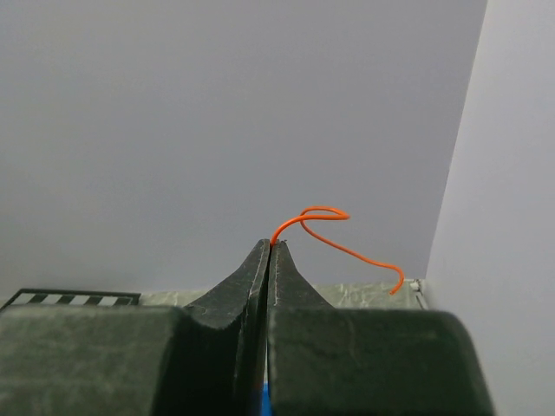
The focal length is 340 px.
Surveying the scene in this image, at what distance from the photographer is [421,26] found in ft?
1.820

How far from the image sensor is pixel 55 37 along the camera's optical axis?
555 mm

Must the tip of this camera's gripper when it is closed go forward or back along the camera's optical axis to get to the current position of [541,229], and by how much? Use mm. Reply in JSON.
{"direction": "forward", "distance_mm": 300}

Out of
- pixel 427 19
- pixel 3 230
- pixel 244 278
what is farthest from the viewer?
pixel 3 230

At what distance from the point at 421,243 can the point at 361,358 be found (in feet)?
2.654

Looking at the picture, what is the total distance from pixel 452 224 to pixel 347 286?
0.917ft

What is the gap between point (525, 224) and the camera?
0.479 m

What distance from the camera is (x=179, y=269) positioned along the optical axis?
80.7 cm

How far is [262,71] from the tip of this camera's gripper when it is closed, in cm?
50.7

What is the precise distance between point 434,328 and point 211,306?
5.6cm

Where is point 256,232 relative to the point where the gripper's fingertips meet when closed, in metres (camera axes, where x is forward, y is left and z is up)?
(0.607, 0.057, -0.040)

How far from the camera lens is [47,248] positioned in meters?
0.772

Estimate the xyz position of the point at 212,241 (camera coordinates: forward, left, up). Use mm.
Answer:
(767, 160, -79)

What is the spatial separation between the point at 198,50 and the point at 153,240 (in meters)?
0.418

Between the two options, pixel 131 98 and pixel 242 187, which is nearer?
pixel 131 98

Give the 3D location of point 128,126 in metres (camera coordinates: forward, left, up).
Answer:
(0.634, 0.291, 0.149)

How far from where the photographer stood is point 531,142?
1.518 ft

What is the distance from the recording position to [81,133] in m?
0.639

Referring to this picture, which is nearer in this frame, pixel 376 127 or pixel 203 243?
pixel 376 127

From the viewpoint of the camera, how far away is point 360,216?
0.738 m

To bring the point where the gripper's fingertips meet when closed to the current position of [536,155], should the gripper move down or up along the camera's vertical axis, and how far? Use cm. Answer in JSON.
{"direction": "up", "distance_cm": 8.7}

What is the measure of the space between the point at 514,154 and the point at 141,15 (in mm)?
615

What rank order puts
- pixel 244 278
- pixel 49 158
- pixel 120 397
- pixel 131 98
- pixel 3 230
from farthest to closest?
pixel 3 230 → pixel 49 158 → pixel 131 98 → pixel 244 278 → pixel 120 397

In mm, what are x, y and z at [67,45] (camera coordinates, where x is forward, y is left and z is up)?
(562, 362, 268)

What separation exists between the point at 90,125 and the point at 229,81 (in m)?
0.277

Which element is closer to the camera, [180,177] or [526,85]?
[526,85]

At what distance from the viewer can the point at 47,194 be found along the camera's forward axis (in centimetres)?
70.3
